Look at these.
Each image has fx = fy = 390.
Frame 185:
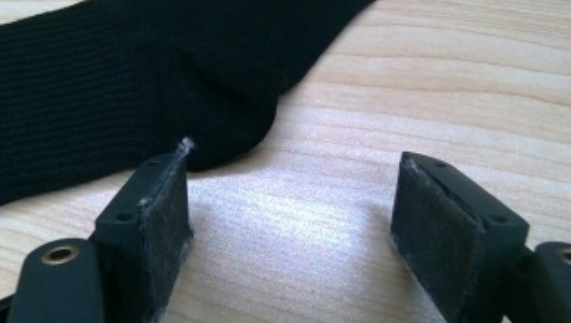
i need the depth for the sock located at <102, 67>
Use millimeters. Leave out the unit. 125
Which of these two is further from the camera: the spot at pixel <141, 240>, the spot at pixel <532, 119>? spot at pixel <532, 119>
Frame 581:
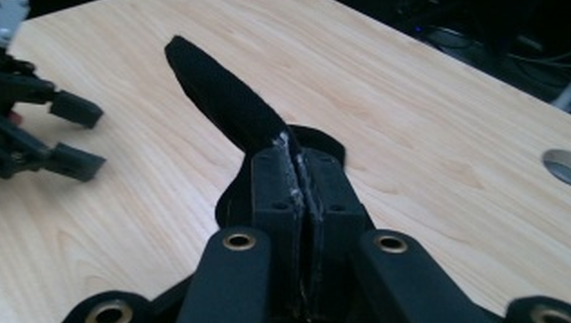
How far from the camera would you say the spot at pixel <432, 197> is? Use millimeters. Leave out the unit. 332
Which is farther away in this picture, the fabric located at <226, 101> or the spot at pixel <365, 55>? spot at pixel <365, 55>
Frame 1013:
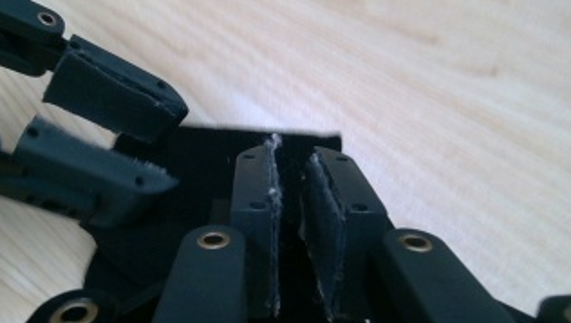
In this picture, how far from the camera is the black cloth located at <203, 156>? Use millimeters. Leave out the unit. 158
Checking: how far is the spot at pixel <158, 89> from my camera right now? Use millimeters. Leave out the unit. 123
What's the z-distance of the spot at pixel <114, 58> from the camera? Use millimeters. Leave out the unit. 120
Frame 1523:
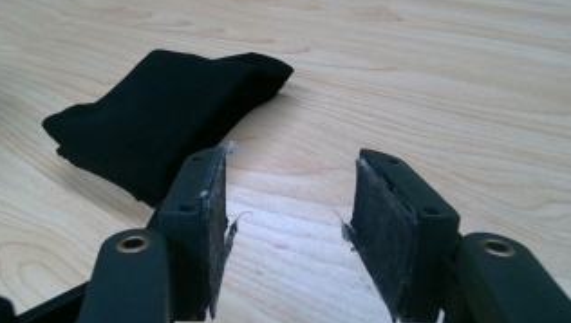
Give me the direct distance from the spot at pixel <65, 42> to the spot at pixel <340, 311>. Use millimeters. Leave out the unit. 336
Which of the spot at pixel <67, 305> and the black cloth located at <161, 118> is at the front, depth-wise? spot at pixel <67, 305>
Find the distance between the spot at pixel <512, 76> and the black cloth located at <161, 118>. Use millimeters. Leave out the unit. 209
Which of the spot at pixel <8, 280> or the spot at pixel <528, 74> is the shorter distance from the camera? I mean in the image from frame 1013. spot at pixel <8, 280>
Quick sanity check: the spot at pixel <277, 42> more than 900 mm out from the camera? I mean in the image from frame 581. no
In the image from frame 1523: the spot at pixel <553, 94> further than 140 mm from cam yes
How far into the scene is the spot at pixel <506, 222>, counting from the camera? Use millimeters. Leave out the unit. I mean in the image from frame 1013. 153
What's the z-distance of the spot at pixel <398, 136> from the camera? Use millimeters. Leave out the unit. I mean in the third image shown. 174
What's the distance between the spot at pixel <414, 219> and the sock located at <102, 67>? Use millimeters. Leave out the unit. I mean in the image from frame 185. 105
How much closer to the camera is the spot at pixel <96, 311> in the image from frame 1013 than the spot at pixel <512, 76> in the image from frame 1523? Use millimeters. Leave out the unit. 193
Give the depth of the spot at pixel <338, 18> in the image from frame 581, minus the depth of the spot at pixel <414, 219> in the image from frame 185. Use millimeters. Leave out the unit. 450
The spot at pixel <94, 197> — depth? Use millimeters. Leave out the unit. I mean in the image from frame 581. 296
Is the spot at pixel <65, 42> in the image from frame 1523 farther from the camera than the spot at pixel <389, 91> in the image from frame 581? no
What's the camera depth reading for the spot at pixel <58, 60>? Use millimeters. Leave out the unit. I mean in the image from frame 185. 126
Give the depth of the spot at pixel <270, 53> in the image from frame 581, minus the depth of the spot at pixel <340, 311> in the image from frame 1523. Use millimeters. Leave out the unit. 305
